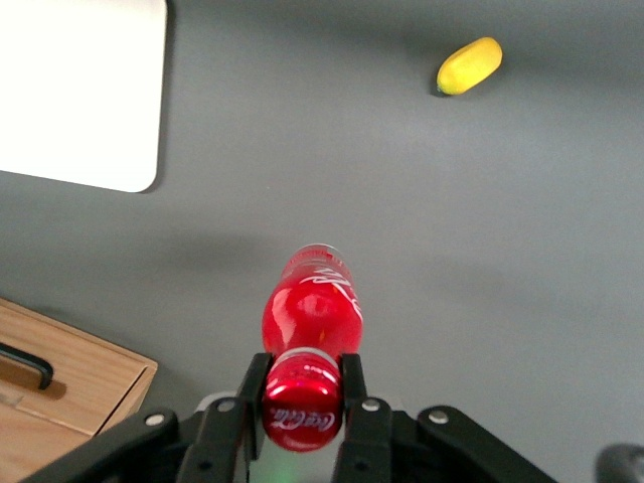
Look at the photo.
Please work out how wide the yellow lemon near (473,62) is. Give it in cm. Just the number.
4.6
I'd like the distance from the camera to the red cap near (303,396). Give it in cm. Just the number.
12.0
Distance from camera: which is greater, the coke bottle near (312,322) or the yellow lemon near (473,62)?
yellow lemon
